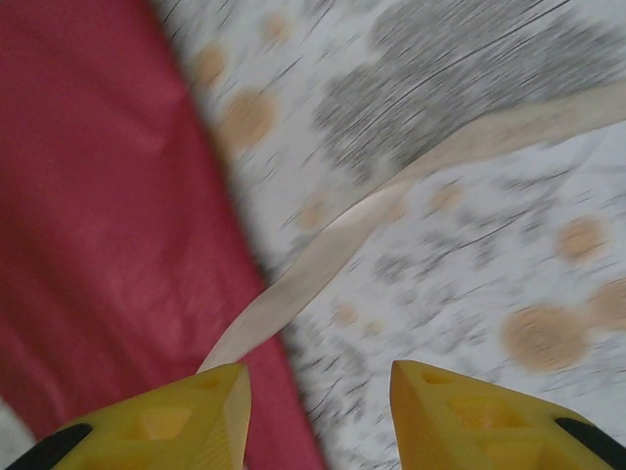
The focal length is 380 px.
Which side of centre, left or right, is the only one the part of the cloth at (x=127, y=271) is present in?
left
To push the cloth at (x=127, y=271) off the nearer of the photo's left and right edges, which side of it do I poke, right or left?
right
To blur out the cream ribbon at (x=501, y=132) for privacy, which half of the image can stay sharp, left or right?
left
